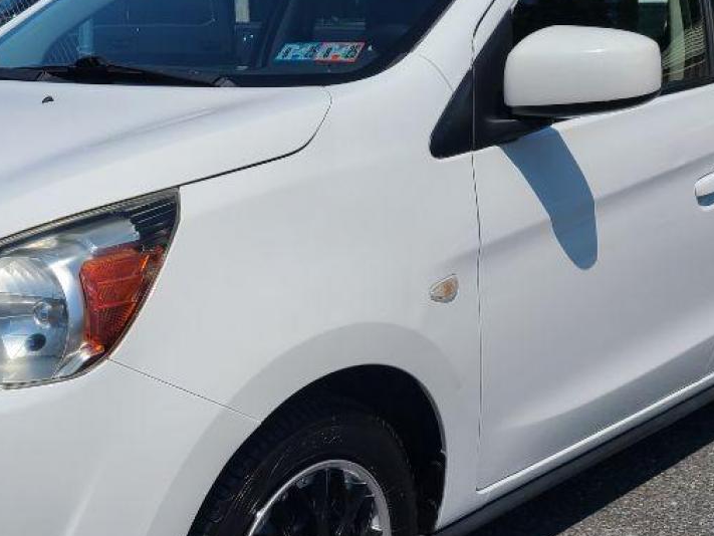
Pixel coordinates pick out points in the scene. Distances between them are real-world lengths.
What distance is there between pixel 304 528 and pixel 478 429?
0.50 metres

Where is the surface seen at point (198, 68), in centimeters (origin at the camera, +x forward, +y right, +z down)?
(267, -36, -45)

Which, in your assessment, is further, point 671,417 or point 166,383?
point 671,417

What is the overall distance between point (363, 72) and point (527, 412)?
83cm

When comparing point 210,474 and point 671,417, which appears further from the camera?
point 671,417

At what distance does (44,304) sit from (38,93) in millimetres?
917

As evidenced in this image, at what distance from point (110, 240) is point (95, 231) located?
30 mm

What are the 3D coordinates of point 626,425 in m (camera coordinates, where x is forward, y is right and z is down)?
(3.03, 0.67, 0.40)

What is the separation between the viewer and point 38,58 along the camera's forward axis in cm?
304

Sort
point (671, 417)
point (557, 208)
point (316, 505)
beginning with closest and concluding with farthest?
point (316, 505), point (557, 208), point (671, 417)

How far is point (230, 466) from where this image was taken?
1.97m

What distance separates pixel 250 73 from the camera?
2.55 metres

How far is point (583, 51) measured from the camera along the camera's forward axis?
241 centimetres

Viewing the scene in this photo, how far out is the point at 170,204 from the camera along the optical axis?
6.24 ft

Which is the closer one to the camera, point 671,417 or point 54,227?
point 54,227

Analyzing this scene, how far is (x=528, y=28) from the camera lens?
8.88 feet

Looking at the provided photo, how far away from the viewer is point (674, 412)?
10.7 ft

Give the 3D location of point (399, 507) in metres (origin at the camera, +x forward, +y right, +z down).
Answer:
(2.35, 0.08, 0.48)

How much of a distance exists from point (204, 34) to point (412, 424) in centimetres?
112

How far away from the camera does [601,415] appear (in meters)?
2.88

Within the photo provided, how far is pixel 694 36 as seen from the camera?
331cm

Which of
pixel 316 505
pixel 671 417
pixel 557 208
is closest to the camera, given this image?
pixel 316 505

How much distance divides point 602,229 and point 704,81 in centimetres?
76
